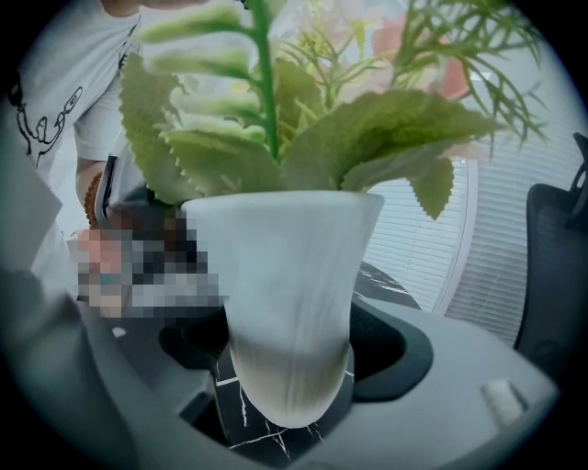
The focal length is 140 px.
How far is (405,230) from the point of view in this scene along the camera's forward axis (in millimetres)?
417

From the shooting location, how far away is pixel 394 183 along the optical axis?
0.416 meters

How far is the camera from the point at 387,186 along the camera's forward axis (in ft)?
1.441

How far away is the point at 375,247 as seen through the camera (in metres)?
0.513

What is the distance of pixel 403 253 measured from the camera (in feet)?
1.412

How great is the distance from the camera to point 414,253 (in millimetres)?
399

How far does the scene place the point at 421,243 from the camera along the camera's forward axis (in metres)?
0.380

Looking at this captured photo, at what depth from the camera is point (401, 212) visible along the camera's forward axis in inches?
16.42

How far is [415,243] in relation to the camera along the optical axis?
39.5 cm
